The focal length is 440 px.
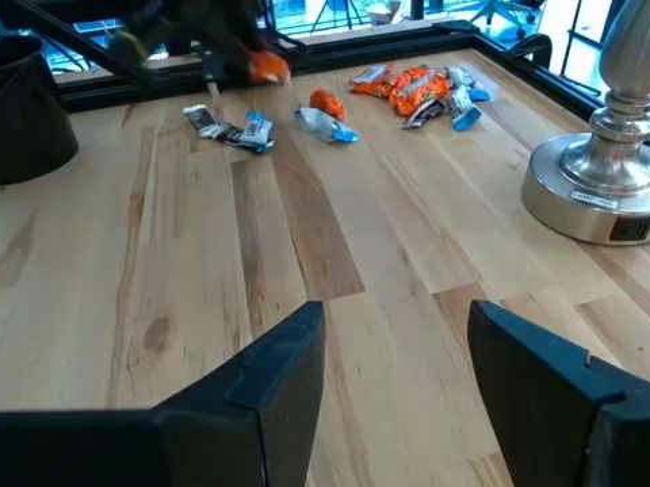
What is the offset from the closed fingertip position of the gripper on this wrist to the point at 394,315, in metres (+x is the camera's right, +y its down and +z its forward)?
(0.031, 0.033, 0.202)

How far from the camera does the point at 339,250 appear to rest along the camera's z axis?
368 millimetres

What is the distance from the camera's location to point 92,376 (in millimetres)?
302

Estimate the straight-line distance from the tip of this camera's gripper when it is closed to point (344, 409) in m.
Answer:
0.175

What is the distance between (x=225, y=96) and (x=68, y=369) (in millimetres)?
440

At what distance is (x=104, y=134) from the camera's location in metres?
0.578

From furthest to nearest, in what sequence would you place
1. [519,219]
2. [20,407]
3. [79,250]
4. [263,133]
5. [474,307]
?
1. [263,133]
2. [79,250]
3. [519,219]
4. [20,407]
5. [474,307]

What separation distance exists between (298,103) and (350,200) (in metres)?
0.236

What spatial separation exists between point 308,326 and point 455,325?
0.766ft

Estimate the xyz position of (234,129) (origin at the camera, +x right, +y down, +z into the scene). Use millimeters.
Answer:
(-106, -137, 536)

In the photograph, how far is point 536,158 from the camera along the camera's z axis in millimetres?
383

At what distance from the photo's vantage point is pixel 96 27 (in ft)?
3.050

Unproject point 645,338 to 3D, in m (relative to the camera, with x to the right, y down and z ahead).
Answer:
(0.212, 0.063, 0.271)

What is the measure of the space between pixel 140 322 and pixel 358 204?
0.208 metres

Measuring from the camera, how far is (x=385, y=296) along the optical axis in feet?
1.064

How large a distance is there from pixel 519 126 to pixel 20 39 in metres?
0.574

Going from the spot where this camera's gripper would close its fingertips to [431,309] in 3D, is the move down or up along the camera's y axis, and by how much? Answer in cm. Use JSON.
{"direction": "down", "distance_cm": 2.9}

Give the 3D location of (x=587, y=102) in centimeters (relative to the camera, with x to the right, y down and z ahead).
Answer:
(30.7, -16.6, 48.7)

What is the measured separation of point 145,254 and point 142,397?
142 millimetres

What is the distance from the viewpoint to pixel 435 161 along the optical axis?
456 millimetres

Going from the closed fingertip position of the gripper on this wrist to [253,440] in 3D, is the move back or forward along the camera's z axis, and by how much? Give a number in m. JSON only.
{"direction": "back", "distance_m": 0.051}

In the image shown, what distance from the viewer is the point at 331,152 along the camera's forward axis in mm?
491

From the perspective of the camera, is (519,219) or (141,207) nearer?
(519,219)

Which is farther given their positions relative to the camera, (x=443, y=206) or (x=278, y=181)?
(x=278, y=181)

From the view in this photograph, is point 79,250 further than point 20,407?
Yes

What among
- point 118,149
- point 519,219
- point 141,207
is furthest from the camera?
point 118,149

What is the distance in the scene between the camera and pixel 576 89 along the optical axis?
51.6 centimetres
